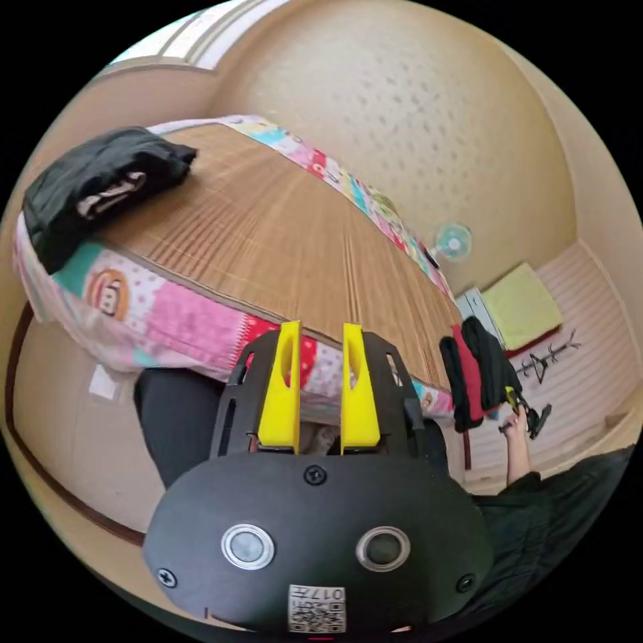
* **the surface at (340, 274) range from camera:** 43 cm
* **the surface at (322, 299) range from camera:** 35 cm
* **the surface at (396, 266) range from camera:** 76 cm
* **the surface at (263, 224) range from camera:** 35 cm
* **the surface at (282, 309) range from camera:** 28 cm
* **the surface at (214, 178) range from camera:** 32 cm
